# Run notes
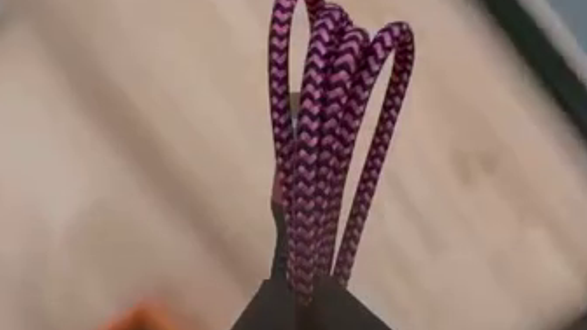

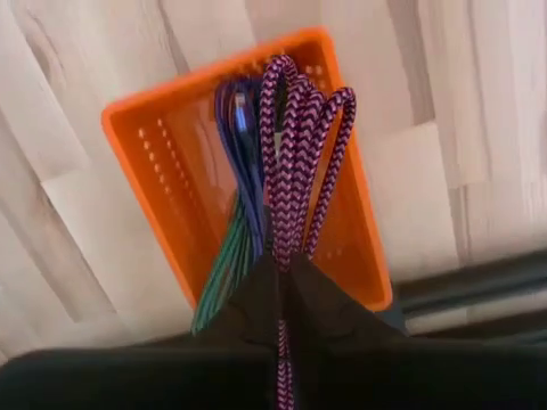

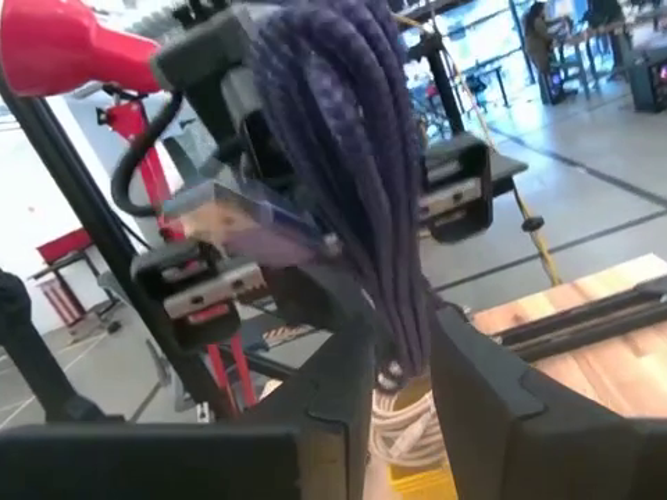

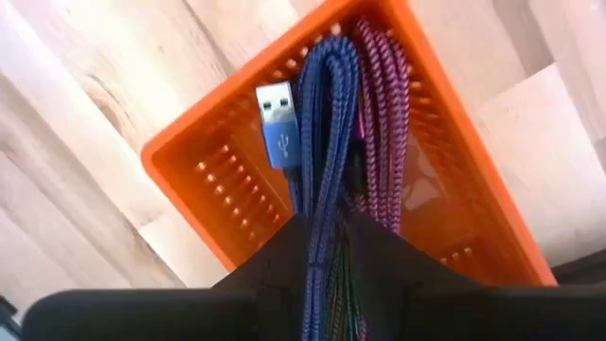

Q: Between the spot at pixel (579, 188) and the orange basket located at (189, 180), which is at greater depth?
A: the spot at pixel (579, 188)
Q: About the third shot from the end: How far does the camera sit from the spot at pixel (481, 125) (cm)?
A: 24.9 centimetres
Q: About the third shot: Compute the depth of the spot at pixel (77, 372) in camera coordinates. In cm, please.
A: 442.2 centimetres
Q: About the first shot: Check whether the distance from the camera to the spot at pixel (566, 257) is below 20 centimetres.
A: no
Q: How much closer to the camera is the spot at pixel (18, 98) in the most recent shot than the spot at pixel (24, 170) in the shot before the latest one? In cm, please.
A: 483.9 centimetres
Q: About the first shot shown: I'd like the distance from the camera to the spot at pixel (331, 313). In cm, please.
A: 8.7 centimetres
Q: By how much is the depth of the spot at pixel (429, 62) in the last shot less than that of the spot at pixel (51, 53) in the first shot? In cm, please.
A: 30.5 centimetres
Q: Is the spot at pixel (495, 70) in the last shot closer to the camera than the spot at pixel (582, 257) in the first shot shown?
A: yes
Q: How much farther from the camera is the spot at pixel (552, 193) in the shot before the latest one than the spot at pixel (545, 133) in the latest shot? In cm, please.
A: 345.4 centimetres
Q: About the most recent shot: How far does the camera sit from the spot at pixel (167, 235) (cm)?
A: 23.0 centimetres
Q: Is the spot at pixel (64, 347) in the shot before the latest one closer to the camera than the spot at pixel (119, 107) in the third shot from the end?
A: no
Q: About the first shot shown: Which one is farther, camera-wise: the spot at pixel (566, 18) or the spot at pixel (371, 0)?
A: the spot at pixel (566, 18)
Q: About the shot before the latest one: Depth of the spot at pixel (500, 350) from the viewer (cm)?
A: 8.0 centimetres
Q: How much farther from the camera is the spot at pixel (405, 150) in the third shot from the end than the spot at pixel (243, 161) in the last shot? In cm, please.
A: 7.7 centimetres
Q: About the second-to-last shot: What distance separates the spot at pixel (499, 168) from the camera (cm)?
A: 115.0 centimetres
